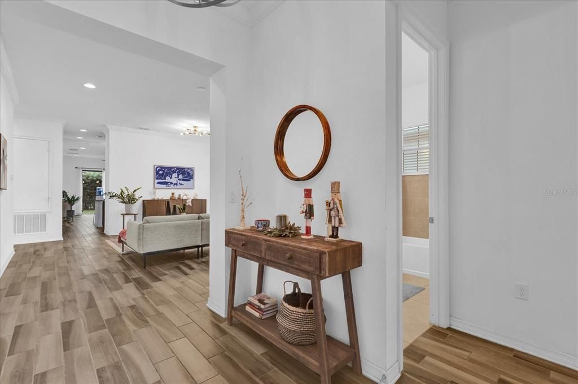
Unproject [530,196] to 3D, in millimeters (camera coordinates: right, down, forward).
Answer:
(1696, 32, 1938)

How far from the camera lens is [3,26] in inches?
106

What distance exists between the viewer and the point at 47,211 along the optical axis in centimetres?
612

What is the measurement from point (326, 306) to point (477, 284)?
123 centimetres

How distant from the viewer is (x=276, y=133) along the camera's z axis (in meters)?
2.39

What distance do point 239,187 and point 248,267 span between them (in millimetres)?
796

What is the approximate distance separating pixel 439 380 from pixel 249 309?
141 centimetres

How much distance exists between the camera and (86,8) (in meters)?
1.86

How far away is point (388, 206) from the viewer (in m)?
1.67

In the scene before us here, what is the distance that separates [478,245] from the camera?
86.1 inches

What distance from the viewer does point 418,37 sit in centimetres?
215

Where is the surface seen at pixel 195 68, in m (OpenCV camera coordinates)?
(-0.90, -1.17, 2.64)

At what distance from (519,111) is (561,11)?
66 centimetres

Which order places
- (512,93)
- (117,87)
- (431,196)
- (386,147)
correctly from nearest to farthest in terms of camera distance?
(386,147), (512,93), (431,196), (117,87)

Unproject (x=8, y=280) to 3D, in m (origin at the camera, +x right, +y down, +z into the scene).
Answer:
(-3.56, 1.12, 3.51)

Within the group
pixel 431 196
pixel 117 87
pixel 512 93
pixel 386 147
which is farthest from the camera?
pixel 117 87

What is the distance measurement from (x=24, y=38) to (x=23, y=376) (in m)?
3.19

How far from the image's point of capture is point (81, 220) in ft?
34.8

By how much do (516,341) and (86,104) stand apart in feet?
22.4

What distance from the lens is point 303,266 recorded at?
1.67 meters

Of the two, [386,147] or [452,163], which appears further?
[452,163]

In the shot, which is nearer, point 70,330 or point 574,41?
point 574,41

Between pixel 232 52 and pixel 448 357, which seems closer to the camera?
pixel 448 357
